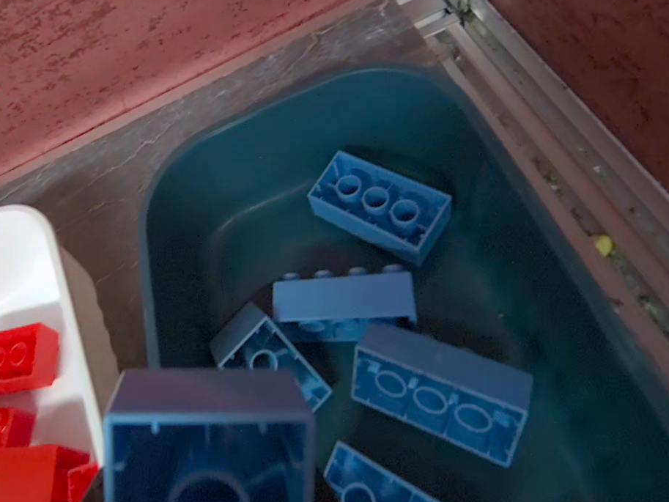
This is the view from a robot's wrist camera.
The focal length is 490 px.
<question>Tell me if the spot at pixel (417, 171) is beyond 600 mm from the camera. Yes or no?</question>
<answer>No.</answer>
<question>Let me know the depth of the spot at pixel (258, 196). Answer in a sentence.</question>
<answer>It's 295 mm away.</answer>
<question>How far from the spot at pixel (349, 139) is the spot at pixel (390, 176)? Answer in a sentence.</question>
<answer>My estimate is 31 mm.</answer>
<question>Looking at this photo, is the spot at pixel (475, 77) or the spot at pixel (300, 432) farther from where the picture was taken? Answer in a sentence.</question>
<answer>That's the spot at pixel (475, 77).</answer>
<question>What is the depth value of the spot at pixel (17, 106)? Tell me briefly.</question>
<answer>Estimated at 344 mm.</answer>
<question>Need depth of the spot at pixel (349, 139) from the camera. Answer in a sentence.</question>
<answer>The depth is 283 mm.</answer>
<question>How far from the camera would you say the spot at pixel (390, 176) is? Answer in a sentence.</question>
<answer>It's roughly 273 mm from the lens.</answer>
<question>Measure the straight-line distance from the spot at pixel (417, 171) to the spot at pixel (258, 196). Tell me briefly.</question>
<answer>About 89 mm, straight-line.</answer>
